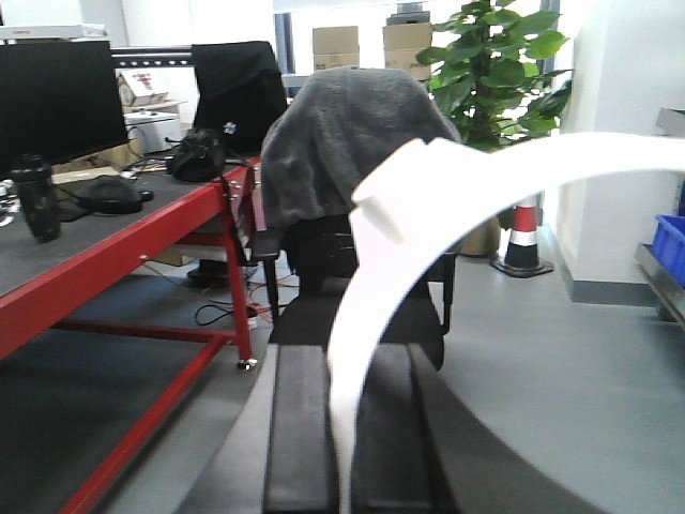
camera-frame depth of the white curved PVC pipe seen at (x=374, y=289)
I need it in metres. The white curved PVC pipe seen at (x=374, y=289) lies at roughly 0.09 metres from the camera.
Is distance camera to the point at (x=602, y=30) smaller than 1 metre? No
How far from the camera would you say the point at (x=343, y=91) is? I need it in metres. The picture puts the point at (x=343, y=91) at a depth of 1.64 metres.
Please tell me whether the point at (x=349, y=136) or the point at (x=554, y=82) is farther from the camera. Between the point at (x=349, y=136) and the point at (x=554, y=82), the greater distance from the camera belongs to the point at (x=554, y=82).
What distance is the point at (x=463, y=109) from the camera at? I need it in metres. The point at (x=463, y=109) has a depth from the camera of 2.57 metres.
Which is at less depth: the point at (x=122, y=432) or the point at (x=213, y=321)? The point at (x=122, y=432) and the point at (x=213, y=321) differ in depth, and the closer of them is the point at (x=122, y=432).
